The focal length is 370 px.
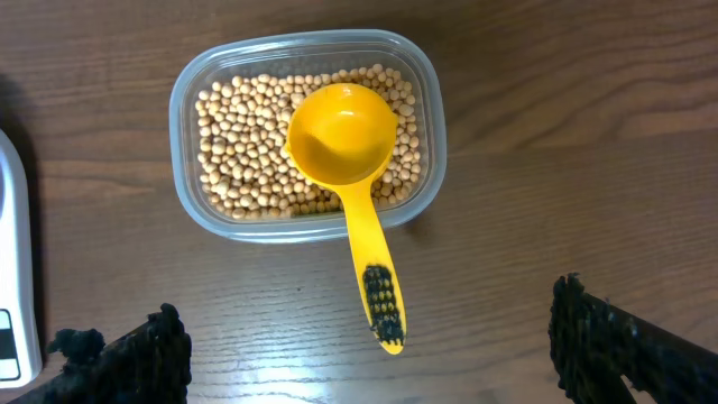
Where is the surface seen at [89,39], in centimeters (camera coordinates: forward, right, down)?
(28.8, -21.3, -12.8)

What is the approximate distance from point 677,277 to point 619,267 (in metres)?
0.04

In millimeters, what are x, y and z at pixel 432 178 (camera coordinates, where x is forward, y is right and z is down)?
(210, 44, -12)

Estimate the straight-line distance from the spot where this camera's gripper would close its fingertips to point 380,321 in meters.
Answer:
0.11

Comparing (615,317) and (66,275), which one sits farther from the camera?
(66,275)

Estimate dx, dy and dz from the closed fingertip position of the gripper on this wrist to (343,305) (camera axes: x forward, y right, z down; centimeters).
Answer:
(18.8, -0.9, 4.7)

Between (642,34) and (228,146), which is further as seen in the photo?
(642,34)

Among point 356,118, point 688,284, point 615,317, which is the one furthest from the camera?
point 688,284

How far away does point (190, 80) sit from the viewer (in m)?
0.21

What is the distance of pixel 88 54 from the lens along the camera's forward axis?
0.29m

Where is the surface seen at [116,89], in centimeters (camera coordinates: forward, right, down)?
(28.7, -19.1, -8.8)

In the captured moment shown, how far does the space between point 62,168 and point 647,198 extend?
462mm

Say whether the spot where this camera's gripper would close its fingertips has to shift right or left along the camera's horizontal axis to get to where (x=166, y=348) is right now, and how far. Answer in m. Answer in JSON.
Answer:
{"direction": "left", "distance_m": 0.046}

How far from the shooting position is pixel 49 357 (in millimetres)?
284

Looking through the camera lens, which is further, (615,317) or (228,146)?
(228,146)

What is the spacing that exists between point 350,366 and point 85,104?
0.29 metres

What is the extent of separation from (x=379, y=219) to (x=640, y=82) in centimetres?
24.3

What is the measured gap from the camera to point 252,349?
0.929 ft

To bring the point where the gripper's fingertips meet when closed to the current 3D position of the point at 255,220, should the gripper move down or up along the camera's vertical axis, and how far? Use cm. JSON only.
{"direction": "up", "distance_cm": 2.2}

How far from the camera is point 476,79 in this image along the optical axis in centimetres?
28.4

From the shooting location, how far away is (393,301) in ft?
0.65

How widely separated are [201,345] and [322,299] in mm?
102

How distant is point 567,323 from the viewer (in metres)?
0.08

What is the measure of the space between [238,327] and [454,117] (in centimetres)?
23.5

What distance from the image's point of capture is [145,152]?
286mm

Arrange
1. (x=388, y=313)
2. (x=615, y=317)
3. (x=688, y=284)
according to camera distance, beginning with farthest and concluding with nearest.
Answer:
(x=688, y=284) → (x=388, y=313) → (x=615, y=317)

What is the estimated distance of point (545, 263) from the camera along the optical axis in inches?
11.05
